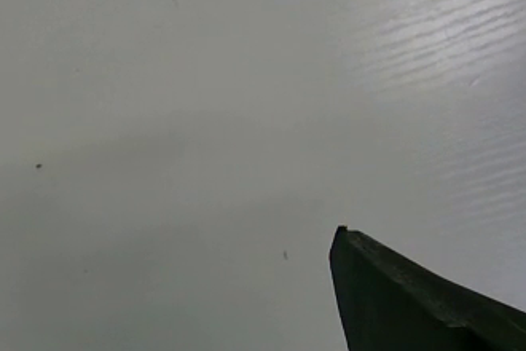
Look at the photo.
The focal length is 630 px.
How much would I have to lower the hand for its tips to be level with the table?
The tips are 14.9 centimeters up.

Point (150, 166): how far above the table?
It's 0.0 centimeters up.

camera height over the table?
It's 29.1 centimeters up.

